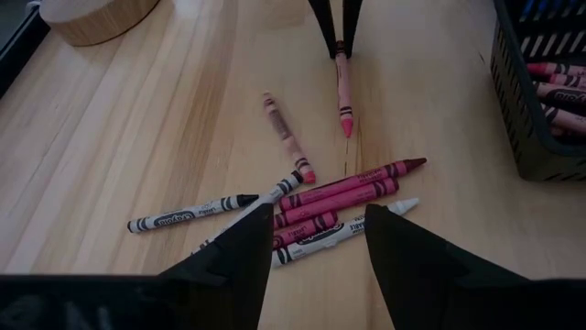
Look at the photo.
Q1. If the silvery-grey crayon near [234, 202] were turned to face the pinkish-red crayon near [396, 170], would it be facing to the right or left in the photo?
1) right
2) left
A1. 1

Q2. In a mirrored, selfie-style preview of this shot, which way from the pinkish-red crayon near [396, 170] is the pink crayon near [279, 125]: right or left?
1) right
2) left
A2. 1

